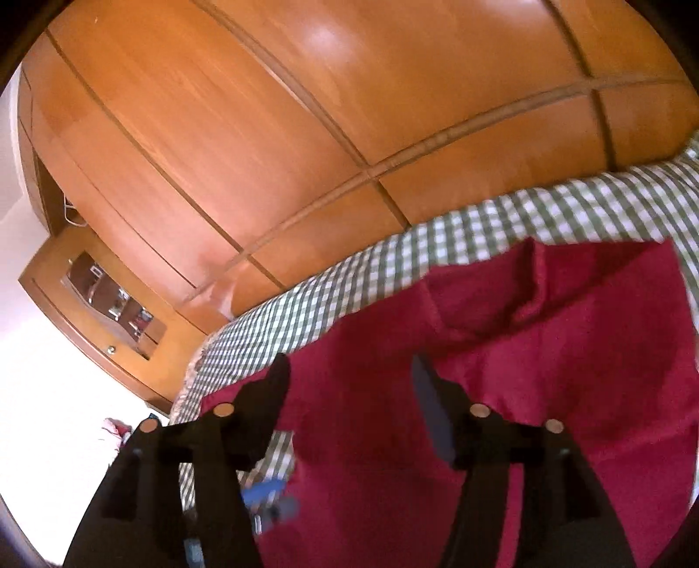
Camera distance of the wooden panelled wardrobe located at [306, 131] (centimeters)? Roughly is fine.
36cm
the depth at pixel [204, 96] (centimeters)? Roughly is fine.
32cm
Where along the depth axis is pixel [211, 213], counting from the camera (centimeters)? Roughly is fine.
53cm
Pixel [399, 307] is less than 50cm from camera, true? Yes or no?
yes
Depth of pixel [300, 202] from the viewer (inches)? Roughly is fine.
18in
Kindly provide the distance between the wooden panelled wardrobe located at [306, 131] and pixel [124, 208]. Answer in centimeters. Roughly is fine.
62cm
